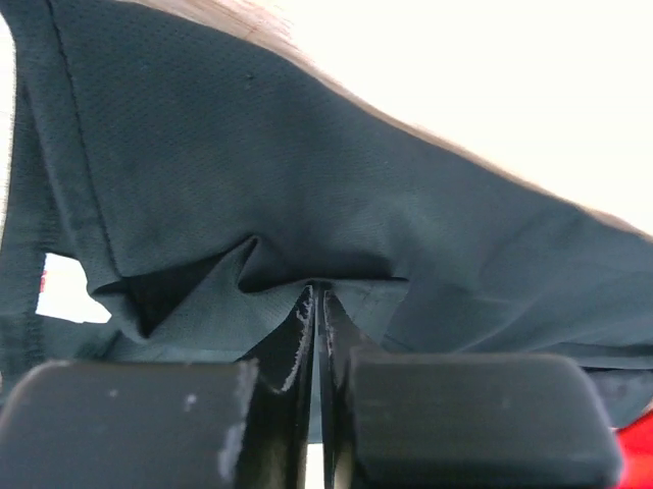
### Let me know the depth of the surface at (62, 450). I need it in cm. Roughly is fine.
3 centimetres

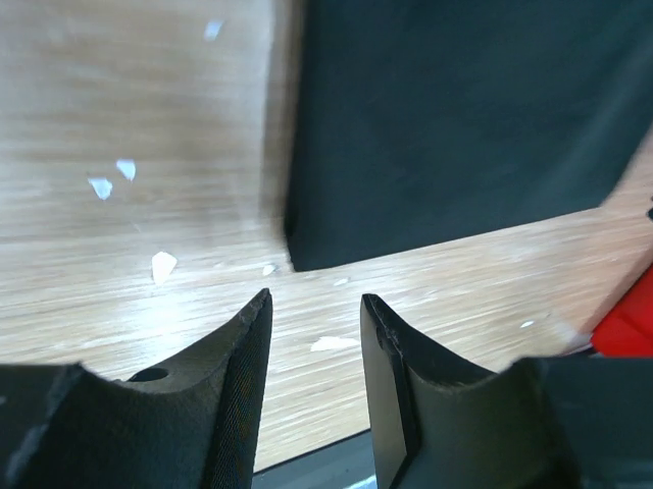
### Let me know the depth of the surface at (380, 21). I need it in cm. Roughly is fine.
14 centimetres

